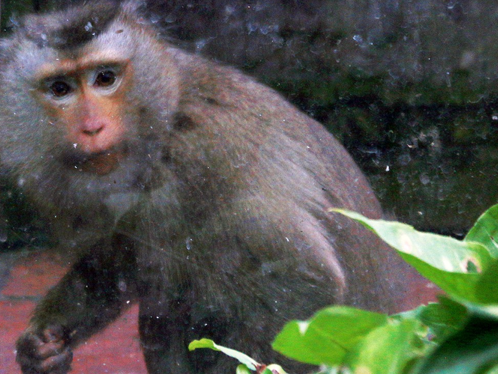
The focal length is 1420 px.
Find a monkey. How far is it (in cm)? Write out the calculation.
Location: (176, 203)
Edge pixels: (3, 39), (311, 367)
Apparent size = √((311 - 3)² + (367 - 39)²) = 450 px
Physical size ≈ 45.9 cm
Distance from the camera = focal length · physical size / apparent size = 1420 · 45.9 / 450 = 144.8 cm
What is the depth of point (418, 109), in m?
1.30
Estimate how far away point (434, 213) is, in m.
1.32
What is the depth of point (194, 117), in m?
1.45
